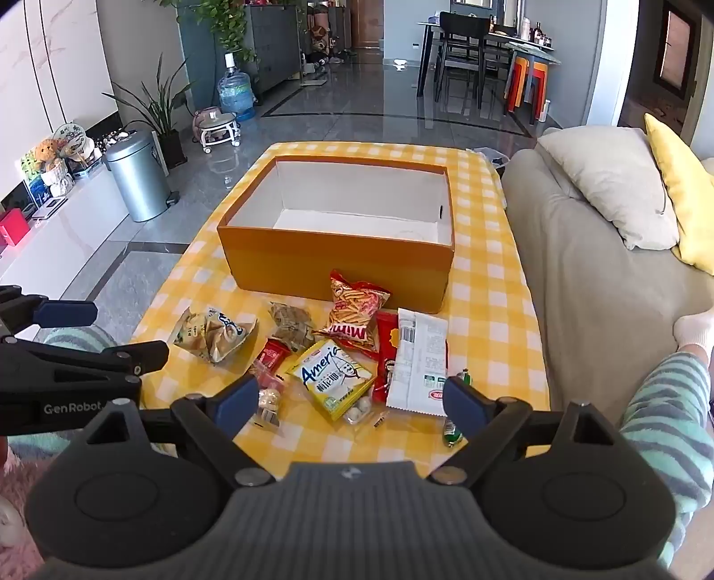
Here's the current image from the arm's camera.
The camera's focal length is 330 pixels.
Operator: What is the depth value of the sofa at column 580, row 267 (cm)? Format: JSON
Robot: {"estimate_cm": 55.0}
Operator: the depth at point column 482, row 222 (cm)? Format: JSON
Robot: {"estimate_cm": 58.2}
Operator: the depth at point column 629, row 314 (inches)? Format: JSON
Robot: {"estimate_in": 17.0}
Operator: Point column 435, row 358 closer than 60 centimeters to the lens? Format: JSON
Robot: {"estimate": true}
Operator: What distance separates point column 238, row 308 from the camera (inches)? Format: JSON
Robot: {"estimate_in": 18.1}
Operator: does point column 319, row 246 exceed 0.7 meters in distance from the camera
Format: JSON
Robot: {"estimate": false}
